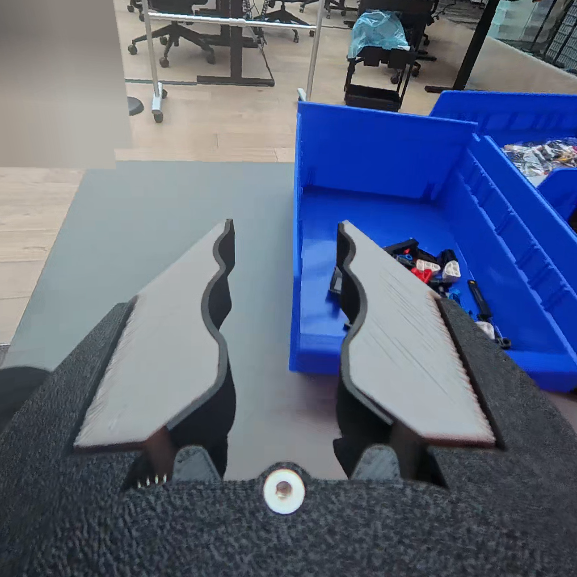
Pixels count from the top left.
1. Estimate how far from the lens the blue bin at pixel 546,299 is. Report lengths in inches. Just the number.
11.1
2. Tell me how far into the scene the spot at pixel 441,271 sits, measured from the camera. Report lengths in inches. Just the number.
14.7
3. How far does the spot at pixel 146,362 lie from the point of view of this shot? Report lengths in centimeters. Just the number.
7.7
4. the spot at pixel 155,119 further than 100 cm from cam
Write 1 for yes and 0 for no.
1
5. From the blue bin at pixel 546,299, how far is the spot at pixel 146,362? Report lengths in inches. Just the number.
12.2
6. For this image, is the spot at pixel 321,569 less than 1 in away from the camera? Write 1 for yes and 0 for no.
0
